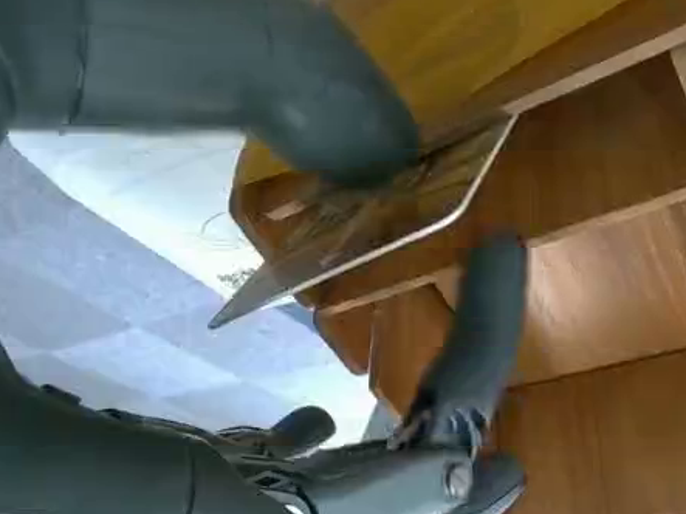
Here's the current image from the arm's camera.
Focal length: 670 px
which of the spot at pixel <595, 8> and the spot at pixel <271, 372> does the camera see from farther away

the spot at pixel <271, 372>

Is the spot at pixel <528, 231> or is the spot at pixel <180, 378> the farther one from the camera?

the spot at pixel <180, 378>

Give an estimate of the distance between the spot at pixel <62, 164> and the spot at pixel <595, 8>.

16.4 cm

If you stretched a string from the spot at pixel <39, 335> straight to the spot at pixel <528, 231>, how long would it be?

249.0 cm

